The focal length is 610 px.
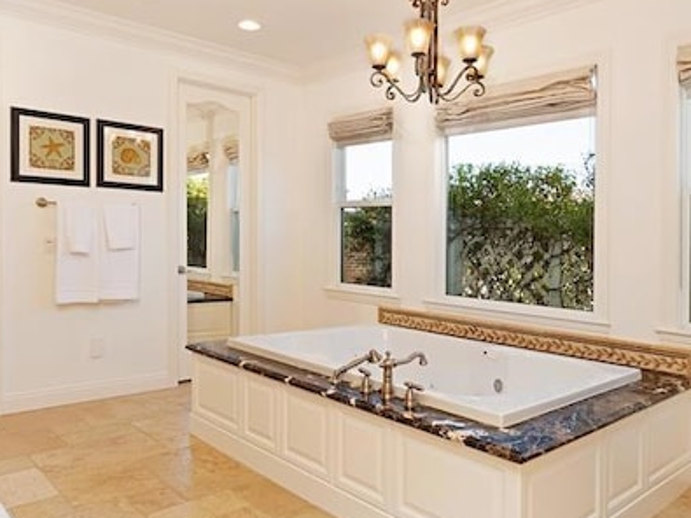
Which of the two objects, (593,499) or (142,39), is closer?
(593,499)

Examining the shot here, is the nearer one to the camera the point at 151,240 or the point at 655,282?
the point at 655,282

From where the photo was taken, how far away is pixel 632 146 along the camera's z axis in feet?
10.3

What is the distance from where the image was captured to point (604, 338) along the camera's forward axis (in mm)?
3260

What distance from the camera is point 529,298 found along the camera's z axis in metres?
3.75

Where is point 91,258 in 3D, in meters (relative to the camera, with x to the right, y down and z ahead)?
(-1.72, -0.01, 4.20)

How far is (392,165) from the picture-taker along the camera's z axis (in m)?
4.50

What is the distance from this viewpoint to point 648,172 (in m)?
3.09

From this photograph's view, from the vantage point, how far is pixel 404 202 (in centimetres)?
440

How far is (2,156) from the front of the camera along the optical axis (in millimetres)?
3863

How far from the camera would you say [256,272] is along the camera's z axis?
16.8 feet

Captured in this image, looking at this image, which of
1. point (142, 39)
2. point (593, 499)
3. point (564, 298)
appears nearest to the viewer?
point (593, 499)

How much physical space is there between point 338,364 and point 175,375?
7.34 feet

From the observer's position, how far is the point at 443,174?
4215 millimetres

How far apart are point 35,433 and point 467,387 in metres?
2.49

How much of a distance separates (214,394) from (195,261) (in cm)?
169

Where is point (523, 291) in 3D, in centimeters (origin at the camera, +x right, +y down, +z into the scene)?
(110, 20, 378)

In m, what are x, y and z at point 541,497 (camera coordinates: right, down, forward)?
(0.64, 0.78, 2.02)

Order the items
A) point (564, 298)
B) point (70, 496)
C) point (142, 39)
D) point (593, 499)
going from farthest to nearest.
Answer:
point (142, 39)
point (564, 298)
point (70, 496)
point (593, 499)

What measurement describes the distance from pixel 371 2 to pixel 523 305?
207cm

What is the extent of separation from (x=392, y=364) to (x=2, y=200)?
284 centimetres

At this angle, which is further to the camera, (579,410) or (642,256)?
(642,256)

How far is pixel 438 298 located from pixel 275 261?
64.1 inches
